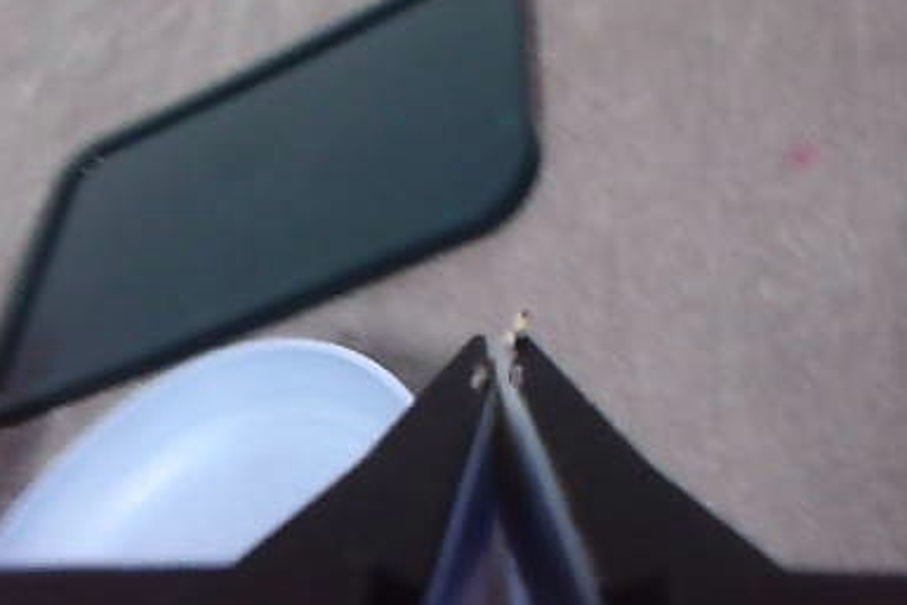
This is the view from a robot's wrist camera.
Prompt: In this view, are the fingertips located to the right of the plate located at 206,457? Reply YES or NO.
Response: YES

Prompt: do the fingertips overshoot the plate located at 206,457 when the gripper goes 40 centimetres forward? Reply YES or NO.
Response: YES

